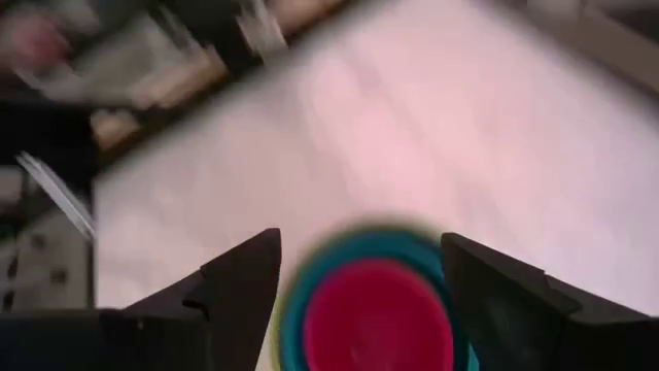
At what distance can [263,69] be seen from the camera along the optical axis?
0.554m

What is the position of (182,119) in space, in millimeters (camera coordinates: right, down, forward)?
(-257, -119, 581)

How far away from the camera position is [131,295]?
443mm

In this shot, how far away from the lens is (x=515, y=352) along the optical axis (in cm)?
7.0

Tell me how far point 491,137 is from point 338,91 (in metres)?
0.213

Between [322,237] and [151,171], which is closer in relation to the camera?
[322,237]

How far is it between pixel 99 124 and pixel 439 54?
62.5 cm

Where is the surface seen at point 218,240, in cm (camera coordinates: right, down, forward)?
(-14.3, 6.9, 43.0)

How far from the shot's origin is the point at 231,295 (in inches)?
2.64

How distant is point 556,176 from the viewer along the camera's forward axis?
31.5 centimetres

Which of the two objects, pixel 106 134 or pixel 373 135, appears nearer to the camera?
pixel 373 135

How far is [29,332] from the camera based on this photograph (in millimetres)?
35

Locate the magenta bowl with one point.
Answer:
(376,315)

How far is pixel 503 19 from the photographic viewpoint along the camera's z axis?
0.419 meters

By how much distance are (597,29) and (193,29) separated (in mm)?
519

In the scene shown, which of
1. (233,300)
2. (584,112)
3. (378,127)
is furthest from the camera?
(378,127)

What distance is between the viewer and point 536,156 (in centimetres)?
33.1

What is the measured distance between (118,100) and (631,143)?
0.770 metres
